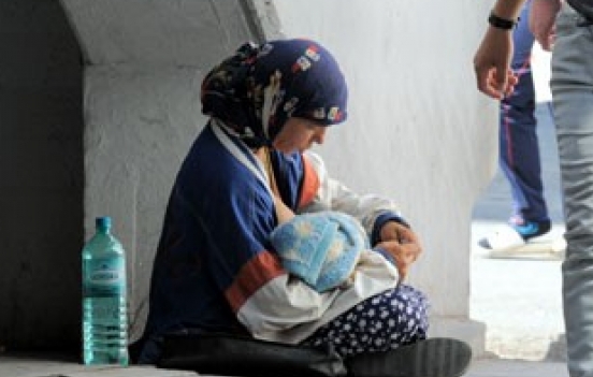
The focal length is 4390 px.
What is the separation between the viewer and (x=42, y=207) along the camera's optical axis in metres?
12.2

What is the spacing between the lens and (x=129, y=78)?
11666mm

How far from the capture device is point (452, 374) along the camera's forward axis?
36.4 feet

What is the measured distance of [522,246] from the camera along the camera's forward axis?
18995 millimetres

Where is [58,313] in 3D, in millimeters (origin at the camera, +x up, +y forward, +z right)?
(-347, 12241, -663)

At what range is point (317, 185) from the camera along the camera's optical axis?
38.1ft

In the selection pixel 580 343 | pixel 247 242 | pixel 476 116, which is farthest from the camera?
pixel 476 116

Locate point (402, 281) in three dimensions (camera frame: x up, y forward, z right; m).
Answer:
(-0.24, 11.51, 0.28)

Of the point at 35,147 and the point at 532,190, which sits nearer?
the point at 35,147

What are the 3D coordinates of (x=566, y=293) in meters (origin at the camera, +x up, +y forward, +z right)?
(-0.20, 8.26, 0.51)

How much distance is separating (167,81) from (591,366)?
3.72 meters

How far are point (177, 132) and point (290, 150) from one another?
2.31 feet

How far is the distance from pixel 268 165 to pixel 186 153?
0.56 m

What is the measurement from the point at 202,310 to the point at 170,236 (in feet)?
0.74

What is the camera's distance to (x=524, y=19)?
17.5 metres

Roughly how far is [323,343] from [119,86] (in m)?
1.09

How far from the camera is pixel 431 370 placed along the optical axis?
1107 cm

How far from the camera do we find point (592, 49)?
840 centimetres

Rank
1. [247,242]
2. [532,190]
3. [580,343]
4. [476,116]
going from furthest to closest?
[532,190]
[476,116]
[247,242]
[580,343]

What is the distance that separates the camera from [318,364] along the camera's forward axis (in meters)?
10.8

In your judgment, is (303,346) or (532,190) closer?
(303,346)

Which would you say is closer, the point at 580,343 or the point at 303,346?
the point at 580,343

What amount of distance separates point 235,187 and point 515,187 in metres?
8.06
